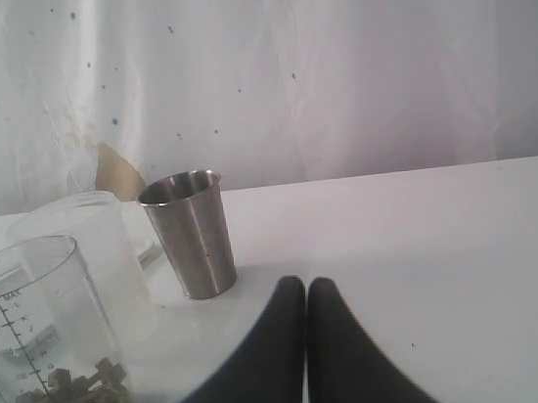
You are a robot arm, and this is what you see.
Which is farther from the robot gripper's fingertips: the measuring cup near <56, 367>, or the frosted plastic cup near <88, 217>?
frosted plastic cup

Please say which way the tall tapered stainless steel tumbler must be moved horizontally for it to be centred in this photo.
right

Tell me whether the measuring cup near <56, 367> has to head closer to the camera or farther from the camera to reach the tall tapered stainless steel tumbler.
farther

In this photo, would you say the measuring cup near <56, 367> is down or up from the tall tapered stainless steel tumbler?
down

